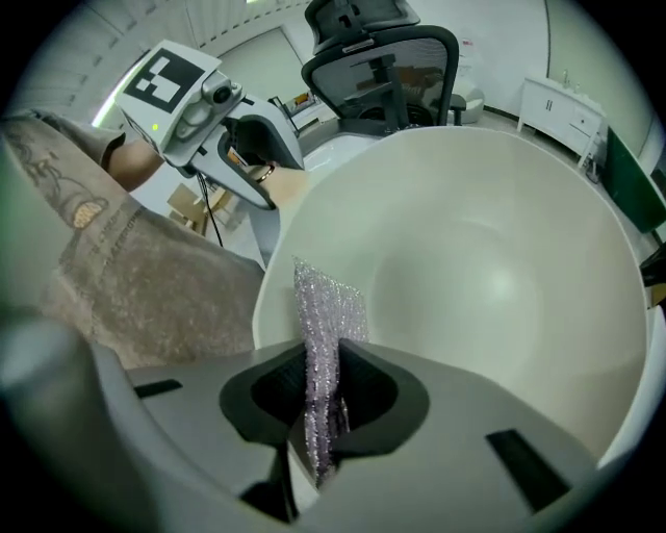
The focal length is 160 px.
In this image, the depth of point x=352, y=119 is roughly 0.46m.
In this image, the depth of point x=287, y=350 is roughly 0.08m.
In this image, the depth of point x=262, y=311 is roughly 0.10m.
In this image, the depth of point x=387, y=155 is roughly 0.14m.
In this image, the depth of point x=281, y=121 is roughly 0.13m.
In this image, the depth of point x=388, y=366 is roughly 0.06m.
